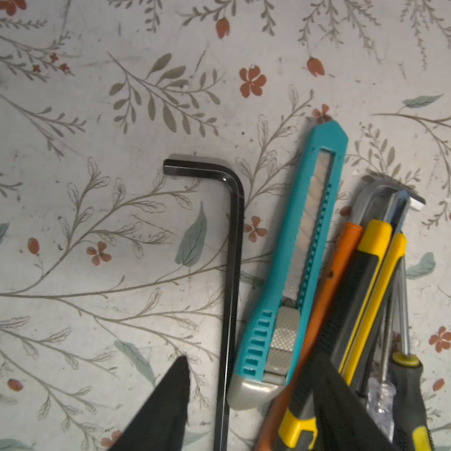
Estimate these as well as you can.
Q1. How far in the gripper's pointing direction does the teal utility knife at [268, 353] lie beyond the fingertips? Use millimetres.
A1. 33

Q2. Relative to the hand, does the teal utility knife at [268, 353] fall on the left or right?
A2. right

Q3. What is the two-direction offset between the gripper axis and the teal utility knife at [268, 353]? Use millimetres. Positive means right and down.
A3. 11, 32

